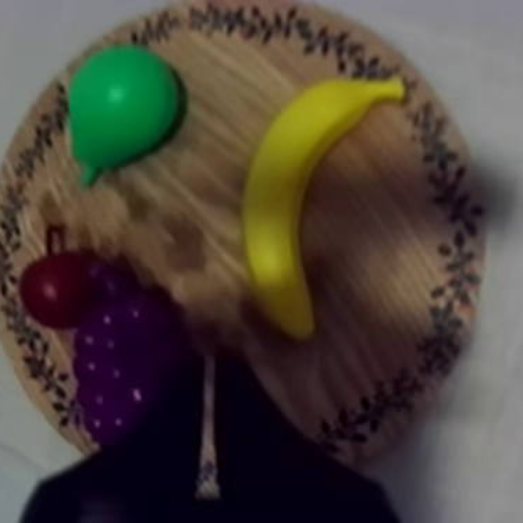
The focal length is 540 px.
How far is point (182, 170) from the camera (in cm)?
31.8
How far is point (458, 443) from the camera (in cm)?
26.7
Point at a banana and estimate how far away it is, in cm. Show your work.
Location: (326, 109)
Edge pixels: (259, 307), (347, 79)
Size in pixels = sqrt((347 - 259)^2 + (307 - 79)^2) = 244 px
Physical size ≈ 12.8 cm
Distance = focal length * physical size / size in pixels = 540 * 12.8 / 244 = 28.3 cm
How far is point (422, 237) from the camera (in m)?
0.271
